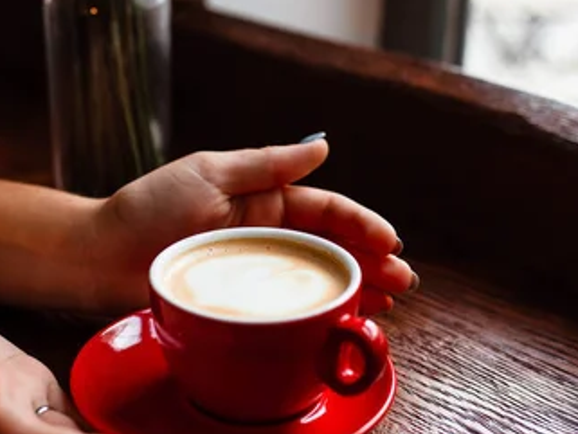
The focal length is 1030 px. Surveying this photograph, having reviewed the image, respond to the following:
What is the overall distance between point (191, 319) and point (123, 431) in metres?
0.07

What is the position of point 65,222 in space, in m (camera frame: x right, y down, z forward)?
(-0.14, 0.00, 0.66)

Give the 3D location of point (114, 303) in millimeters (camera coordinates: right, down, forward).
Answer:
(-110, 54, 645)

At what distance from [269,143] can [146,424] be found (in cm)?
44

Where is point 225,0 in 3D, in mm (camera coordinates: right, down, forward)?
(-69, -234, 1130)

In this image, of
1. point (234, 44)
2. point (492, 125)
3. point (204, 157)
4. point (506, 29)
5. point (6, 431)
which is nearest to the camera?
point (6, 431)

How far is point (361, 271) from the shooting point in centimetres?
59

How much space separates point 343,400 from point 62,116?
0.39m

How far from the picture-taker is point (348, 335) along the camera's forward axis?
50 cm

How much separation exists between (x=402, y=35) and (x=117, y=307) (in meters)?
0.70

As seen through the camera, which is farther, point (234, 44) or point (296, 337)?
point (234, 44)

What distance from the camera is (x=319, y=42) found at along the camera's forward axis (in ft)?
2.94

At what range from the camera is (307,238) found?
0.58 m

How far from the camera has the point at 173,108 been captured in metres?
1.00

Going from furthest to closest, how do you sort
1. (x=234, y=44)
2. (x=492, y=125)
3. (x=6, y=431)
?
(x=234, y=44) → (x=492, y=125) → (x=6, y=431)

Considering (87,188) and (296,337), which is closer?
(296,337)

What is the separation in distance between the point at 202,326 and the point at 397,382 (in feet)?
0.49

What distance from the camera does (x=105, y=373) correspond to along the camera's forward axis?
56cm

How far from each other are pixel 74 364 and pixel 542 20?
2.86ft

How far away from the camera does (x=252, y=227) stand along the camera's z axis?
2.00ft

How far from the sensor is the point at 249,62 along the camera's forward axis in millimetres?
913

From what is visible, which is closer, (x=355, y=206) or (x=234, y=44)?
(x=355, y=206)

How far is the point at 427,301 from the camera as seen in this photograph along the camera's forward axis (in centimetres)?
71
